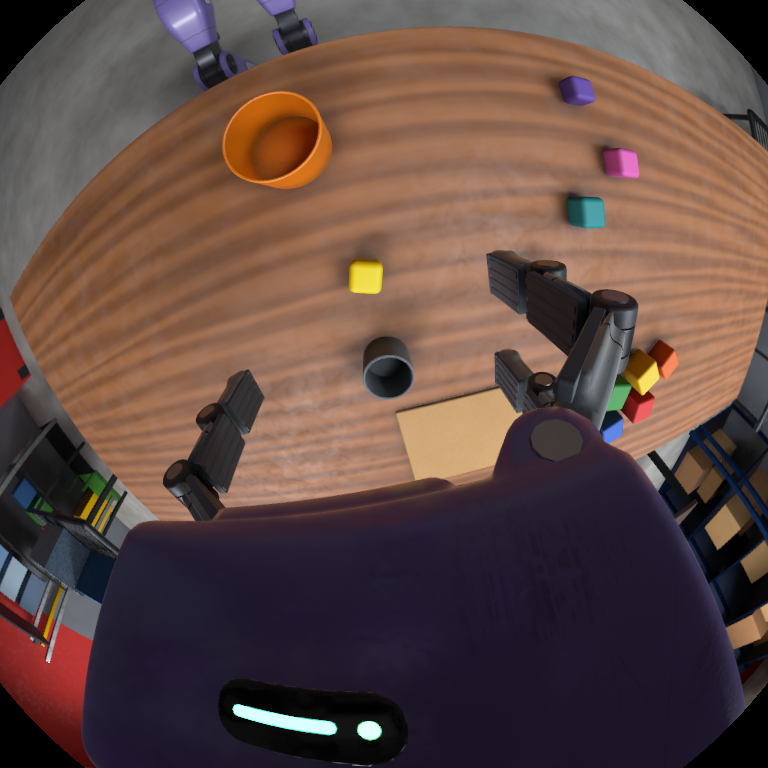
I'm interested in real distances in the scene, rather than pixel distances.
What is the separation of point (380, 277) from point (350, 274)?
0.117 feet

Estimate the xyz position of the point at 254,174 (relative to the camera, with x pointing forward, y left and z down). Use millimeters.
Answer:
(261, 153, -247)

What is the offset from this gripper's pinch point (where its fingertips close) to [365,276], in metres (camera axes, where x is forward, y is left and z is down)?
(0.181, 0.014, -0.110)

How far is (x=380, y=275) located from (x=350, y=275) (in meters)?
0.04

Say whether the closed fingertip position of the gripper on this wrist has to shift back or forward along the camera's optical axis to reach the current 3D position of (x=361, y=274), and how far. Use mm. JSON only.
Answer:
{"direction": "forward", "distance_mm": 180}

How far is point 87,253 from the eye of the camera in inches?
11.11

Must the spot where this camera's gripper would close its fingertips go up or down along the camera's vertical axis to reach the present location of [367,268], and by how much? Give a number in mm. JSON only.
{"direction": "up", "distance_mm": 118}

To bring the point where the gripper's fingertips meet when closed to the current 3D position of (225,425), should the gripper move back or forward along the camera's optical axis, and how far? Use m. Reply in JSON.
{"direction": "back", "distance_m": 0.032}

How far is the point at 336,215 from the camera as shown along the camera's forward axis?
319 millimetres

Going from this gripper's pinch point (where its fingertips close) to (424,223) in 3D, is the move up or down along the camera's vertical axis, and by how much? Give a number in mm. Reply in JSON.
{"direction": "up", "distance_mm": 187}

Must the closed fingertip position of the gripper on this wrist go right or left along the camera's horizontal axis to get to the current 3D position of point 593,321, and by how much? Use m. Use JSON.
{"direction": "right", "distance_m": 0.057}

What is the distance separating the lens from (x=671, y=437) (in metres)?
0.62

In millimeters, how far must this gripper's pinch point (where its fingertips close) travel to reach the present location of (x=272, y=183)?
232

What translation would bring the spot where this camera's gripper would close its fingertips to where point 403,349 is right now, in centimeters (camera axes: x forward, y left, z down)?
(24.8, -3.4, -3.1)

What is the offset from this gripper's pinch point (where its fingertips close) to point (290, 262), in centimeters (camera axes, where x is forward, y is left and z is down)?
(20.2, 11.5, -14.3)

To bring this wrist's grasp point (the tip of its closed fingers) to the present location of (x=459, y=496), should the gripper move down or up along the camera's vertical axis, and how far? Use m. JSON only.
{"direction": "down", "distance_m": 0.029}

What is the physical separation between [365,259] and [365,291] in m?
0.04

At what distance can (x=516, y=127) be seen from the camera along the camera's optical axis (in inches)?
9.90

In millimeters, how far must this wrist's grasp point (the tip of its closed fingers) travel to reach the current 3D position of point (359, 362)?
290

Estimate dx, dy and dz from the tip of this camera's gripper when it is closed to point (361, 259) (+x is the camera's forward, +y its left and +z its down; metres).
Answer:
(0.189, 0.020, -0.136)
